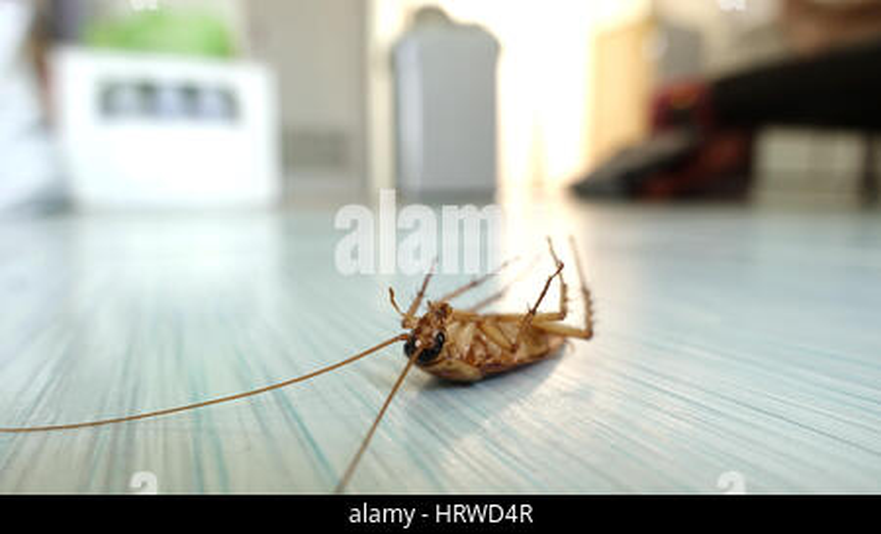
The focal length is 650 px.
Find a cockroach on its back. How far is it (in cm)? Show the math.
Position in the image: (488, 333)
Edge pixels: (404, 347), (590, 317)
Size in the image = sqrt((590 - 404)^2 + (347 - 317)^2) = 188 px
Real size ≈ 3.5 cm
Depth = focal length * real size / size in the image = 650 * 3.5 / 188 = 12.1 cm
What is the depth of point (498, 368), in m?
0.120
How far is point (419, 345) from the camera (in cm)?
11.5
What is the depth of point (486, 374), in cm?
12.0
